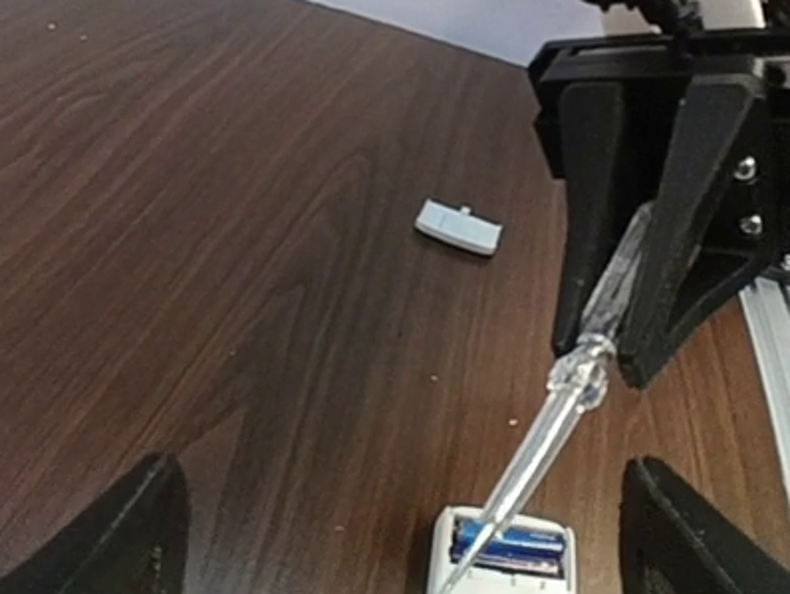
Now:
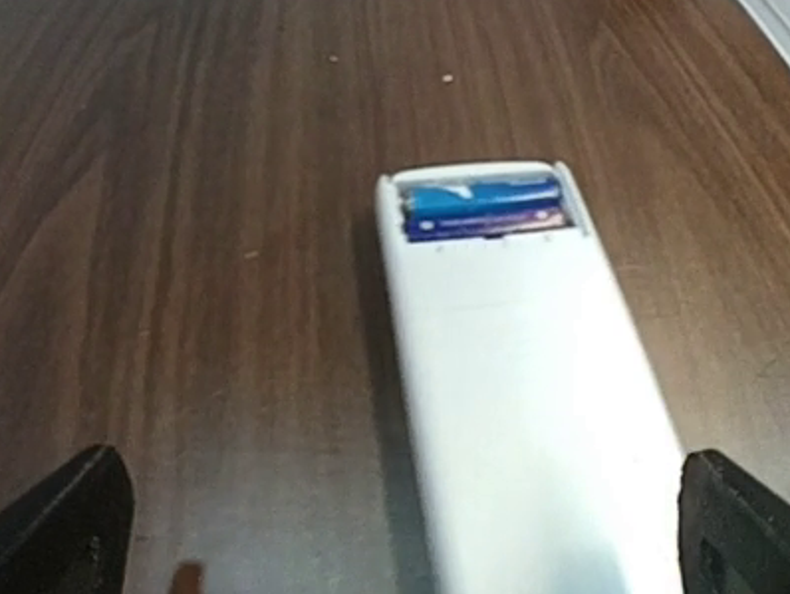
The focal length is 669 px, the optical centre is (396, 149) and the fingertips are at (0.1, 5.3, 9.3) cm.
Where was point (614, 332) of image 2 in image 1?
out of view
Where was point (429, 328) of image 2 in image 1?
out of view
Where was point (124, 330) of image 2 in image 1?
[238, 554]
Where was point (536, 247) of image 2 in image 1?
[533, 590]
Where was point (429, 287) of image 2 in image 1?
out of view
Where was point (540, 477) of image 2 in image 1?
out of view
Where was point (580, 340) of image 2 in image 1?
out of view
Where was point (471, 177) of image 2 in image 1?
[506, 523]
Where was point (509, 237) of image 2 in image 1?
[517, 575]
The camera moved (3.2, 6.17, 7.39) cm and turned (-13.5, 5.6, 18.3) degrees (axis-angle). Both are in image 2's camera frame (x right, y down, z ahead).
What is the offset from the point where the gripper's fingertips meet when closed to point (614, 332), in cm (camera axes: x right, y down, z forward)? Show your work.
In image 1: out of view, so can't triangulate
Estimated depth ≈ 14.1 cm
Right of the camera ≈ 4.9 cm
Down from the camera ≈ 4.1 cm
Offset = (right, down, depth) − fingertips = (4.9, 4.1, 14.1) − (0.1, 5.3, 9.3) = (4.8, -1.2, 4.8) cm
Would the fingertips close on that exact spot? no
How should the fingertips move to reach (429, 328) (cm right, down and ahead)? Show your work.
In image 1: out of view, so can't triangulate
Estimated depth ≈ 14.2 cm
Right of the camera = (x − centre x) × depth ÷ focal length = (429 − 396) × 14.2 ÷ 669 = 0.7 cm
Down from the camera = (y − centre y) × depth ÷ focal length = (328 − 149) × 14.2 ÷ 669 = 3.8 cm
Offset = (right, down, depth) − fingertips = (0.7, 3.8, 14.2) − (0.1, 5.3, 9.3) = (0.6, -1.5, 4.9) cm
Would the fingertips close on that exact spot? no
